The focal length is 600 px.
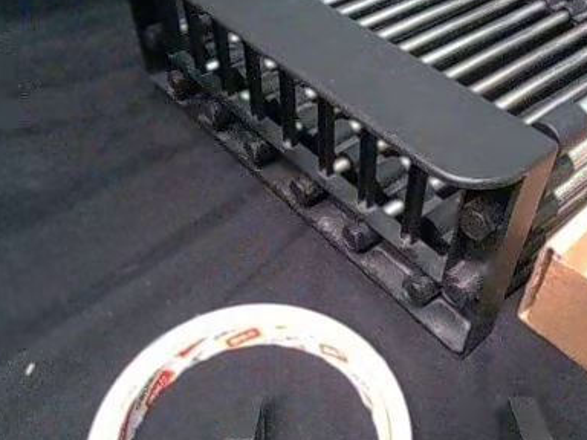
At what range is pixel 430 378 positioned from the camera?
19.3cm

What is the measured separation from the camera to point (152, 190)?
10.40 inches

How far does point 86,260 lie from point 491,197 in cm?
15.7

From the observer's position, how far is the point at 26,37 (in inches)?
14.11

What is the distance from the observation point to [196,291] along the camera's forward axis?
0.224 metres

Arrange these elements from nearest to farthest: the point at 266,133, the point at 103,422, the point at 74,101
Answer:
the point at 103,422, the point at 266,133, the point at 74,101

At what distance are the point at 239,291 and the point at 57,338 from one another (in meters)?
0.063

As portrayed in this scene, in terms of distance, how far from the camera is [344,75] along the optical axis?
0.526 feet

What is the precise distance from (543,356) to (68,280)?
173 mm

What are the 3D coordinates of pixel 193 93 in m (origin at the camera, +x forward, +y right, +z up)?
(0.304, -0.048, 0.062)

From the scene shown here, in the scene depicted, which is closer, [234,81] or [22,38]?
[234,81]

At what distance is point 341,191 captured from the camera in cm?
22.6

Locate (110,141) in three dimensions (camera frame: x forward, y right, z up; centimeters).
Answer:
(28.8, -8.3, 3.6)

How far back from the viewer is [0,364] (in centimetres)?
20.7

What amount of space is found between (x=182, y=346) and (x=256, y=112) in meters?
0.108

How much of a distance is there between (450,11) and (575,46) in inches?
2.87

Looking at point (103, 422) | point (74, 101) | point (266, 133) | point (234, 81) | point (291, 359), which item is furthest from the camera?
point (74, 101)

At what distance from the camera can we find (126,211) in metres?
0.256

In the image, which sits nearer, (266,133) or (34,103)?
(266,133)

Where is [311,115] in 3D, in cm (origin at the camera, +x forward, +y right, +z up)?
(27.1, 0.8, 4.7)

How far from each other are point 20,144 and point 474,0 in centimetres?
25.6

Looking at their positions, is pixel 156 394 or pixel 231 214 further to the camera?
pixel 231 214

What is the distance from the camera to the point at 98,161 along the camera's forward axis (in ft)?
0.915
